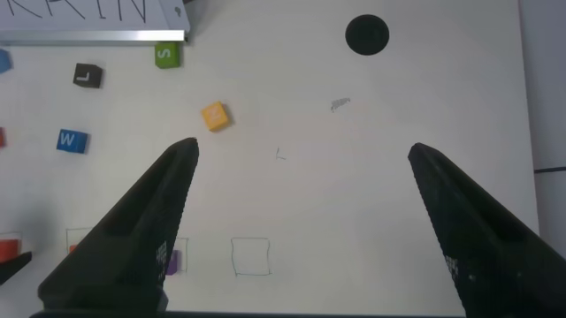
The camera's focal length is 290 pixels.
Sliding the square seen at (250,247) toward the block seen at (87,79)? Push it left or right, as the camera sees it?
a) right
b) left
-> b
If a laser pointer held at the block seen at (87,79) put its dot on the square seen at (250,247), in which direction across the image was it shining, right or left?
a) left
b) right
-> b
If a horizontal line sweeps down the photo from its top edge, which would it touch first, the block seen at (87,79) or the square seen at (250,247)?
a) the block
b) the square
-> a
